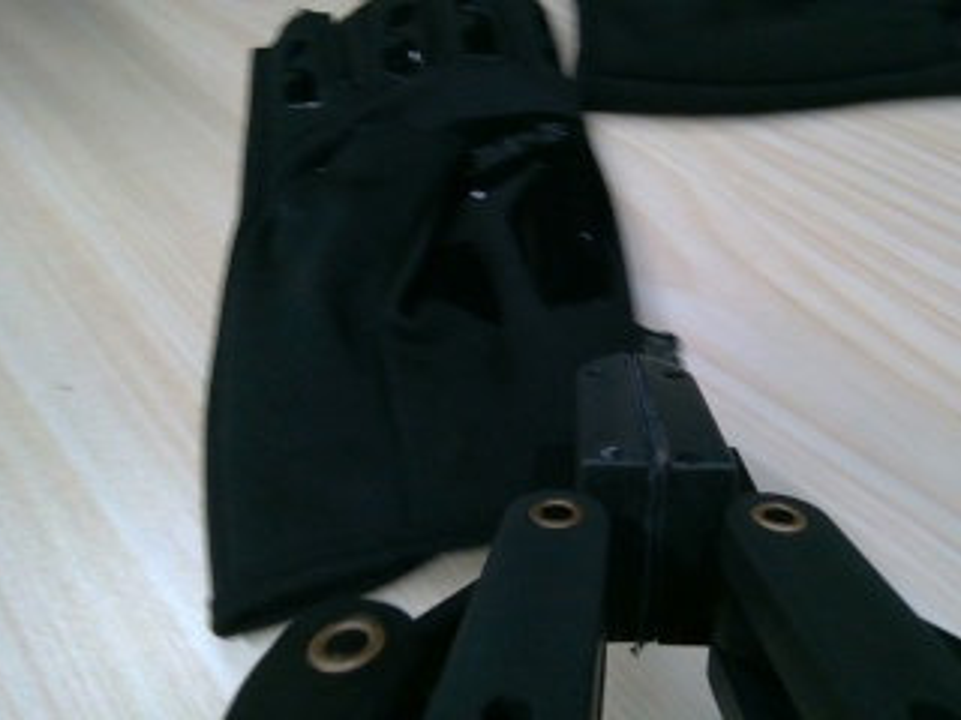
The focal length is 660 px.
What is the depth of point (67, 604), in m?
0.13
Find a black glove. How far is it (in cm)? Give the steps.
Position in the image: (424, 286)
Endpoints: (223, 316), (629, 316)
Span in pixels = 629 - 223 = 406 px
Actual span: about 9.3 cm
Depth = focal length * actual span / span in pixels = 660 * 9.3 / 406 = 15.1 cm
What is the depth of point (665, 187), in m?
0.18
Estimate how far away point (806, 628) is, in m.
0.05
